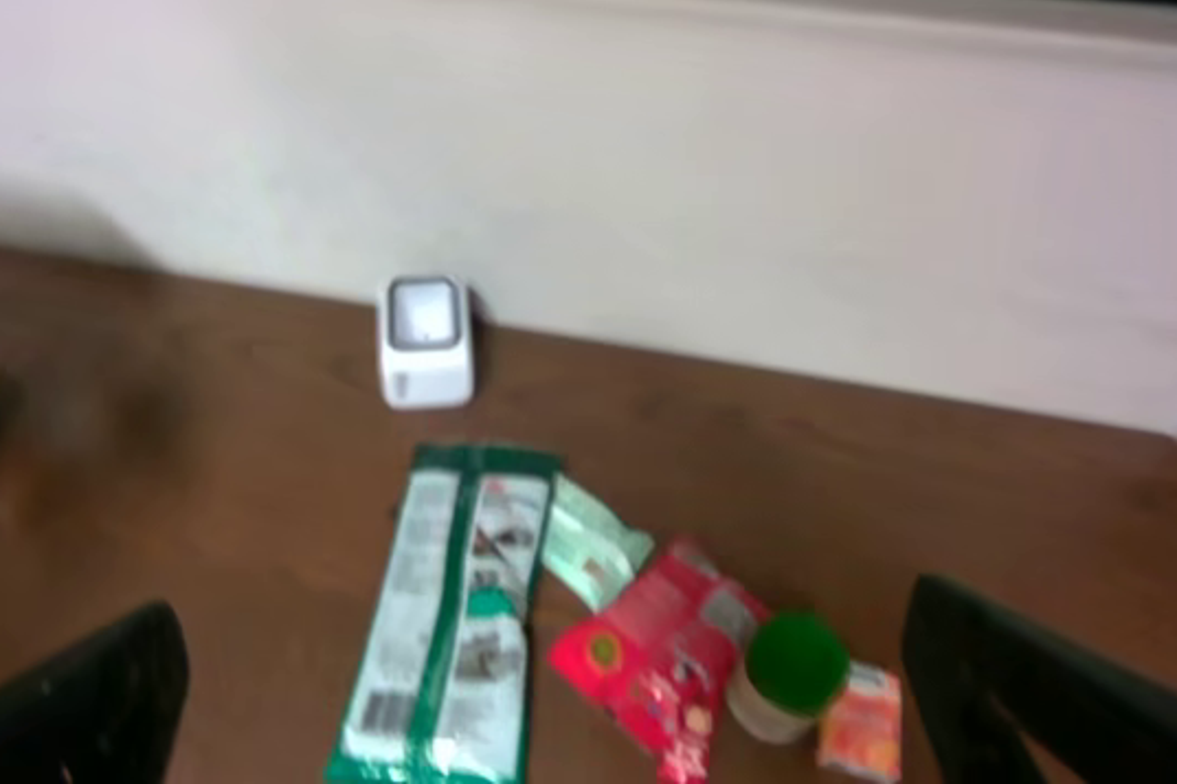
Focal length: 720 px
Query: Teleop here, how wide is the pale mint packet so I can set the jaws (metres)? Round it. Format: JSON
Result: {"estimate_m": 0.09}
